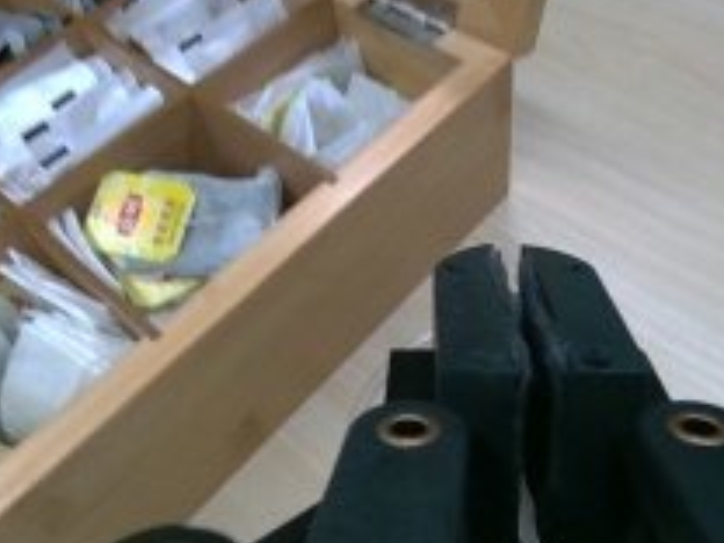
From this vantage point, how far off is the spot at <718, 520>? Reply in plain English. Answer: It's 5.6 cm away.
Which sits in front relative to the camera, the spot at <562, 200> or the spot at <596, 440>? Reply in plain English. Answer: The nearer one is the spot at <596, 440>.
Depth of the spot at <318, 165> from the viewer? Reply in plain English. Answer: Around 24.0 cm.
